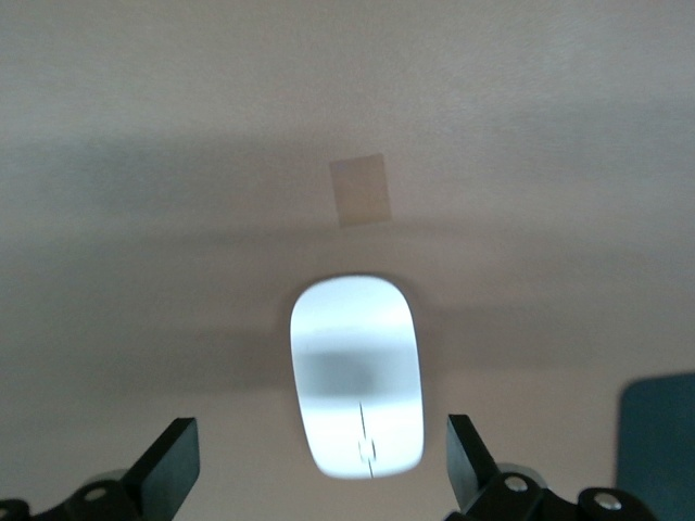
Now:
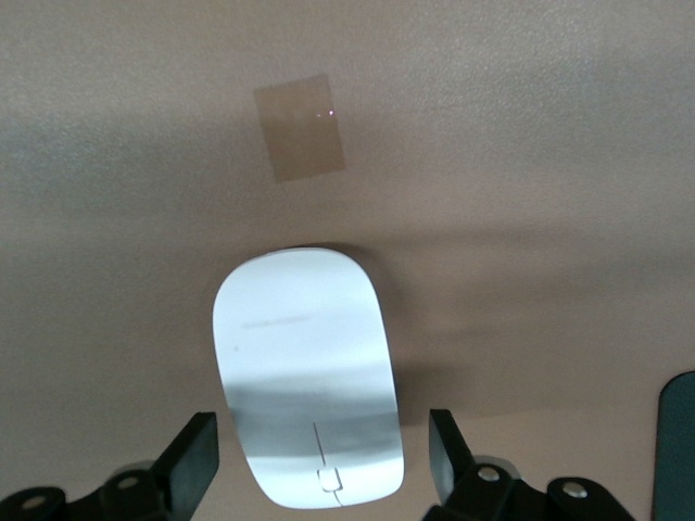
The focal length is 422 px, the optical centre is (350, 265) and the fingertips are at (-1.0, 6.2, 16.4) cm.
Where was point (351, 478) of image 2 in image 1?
[383, 450]
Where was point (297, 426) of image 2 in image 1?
[347, 406]
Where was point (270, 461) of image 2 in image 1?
[326, 434]
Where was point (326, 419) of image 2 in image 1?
[370, 402]
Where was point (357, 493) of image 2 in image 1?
[389, 464]
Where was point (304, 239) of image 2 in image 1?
[358, 268]
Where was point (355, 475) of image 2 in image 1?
[387, 447]
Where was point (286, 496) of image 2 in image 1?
[331, 464]
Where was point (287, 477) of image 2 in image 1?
[334, 445]
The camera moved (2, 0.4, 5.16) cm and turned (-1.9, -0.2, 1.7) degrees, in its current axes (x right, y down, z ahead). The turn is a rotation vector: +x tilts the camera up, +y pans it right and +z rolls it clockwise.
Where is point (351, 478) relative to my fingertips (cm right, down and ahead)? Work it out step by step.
In image 1: (383, 450)
Lens distortion: small
Without the rotation = (383, 450) rotated by (1.9, 0.2, -1.7) degrees = (389, 433)
Shift in y = 433 - 478 = -45 px
Pixels from centre = 433 - 265 = 168 px
Depth = (focal length * move down - pixels from centre * move ahead) / shift = (422 * 0.4 - 168 * 5.16) / (-45) = (168.8 - 866.88) / (-45) = -698.08 / (-45) = 15.5 cm
Right of the camera = (x - centre x) * depth / focal length = (351 - 350) * 15.5 / 422 = 0.0 cm
Down from the camera = (y - centre y) * depth / focal length = (478 - 265) * 15.5 / 422 = 7.8 cm
From the fingertips = (right, down, depth) - fingertips = (0.0, 7.8, 15.5) - (-1.0, 6.2, 16.4) = (1.0, 1.6, -0.9) cm
Is that point where the fingertips would close? maybe
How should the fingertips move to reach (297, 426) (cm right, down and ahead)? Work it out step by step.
In image 1: (347, 406)
Lens distortion: small
Without the rotation = (347, 406) rotated by (1.9, 0.2, -1.7) degrees = (352, 391)
Shift in x = 352 - 297 = 55 px
Pixels from centre = 352 - 350 = 2 px
Depth = (focal length * move right - pixels from centre * move ahead) / shift = (422 * 2 - 2 * 5.16) / 55 = (844 - 10.32) / 55 = 833.68 / 55 = 15.2 cm
Right of the camera = (x - centre x) * depth / focal length = (297 - 350) * 15.2 / 422 = -1.9 cm
Down from the camera = (y - centre y) * depth / focal length = (426 - 265) * 15.2 / 422 = 5.8 cm
From the fingertips = (right, down, depth) - fingertips = (-1.9, 5.8, 15.2) - (-1.0, 6.2, 16.4) = (-0.9, -0.4, -1.2) cm
Is that point where the fingertips would close? yes
